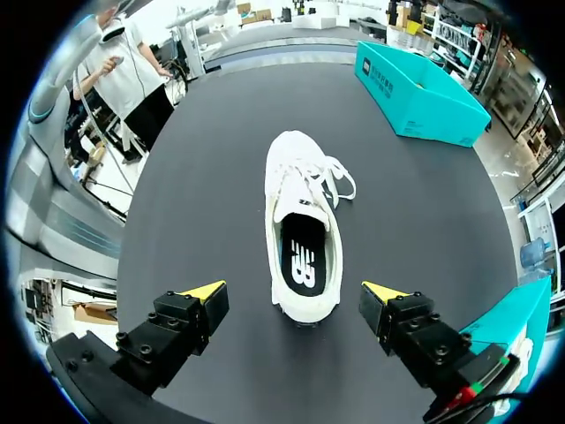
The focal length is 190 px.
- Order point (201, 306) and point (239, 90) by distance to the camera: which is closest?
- Looking at point (201, 306) and point (239, 90), what sits nearer the lens is point (201, 306).
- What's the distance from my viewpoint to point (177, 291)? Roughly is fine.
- Relative to the camera, point (177, 291) sits at a depth of 25 cm.
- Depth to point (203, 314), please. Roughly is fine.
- The z-distance from the camera to point (203, 314) is 8 cm.
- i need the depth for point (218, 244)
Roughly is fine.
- Point (218, 244) sits 28 cm from the camera.
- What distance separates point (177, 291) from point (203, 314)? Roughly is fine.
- Measured in 3D, the distance from point (177, 291) to point (203, 314) is 24 cm.
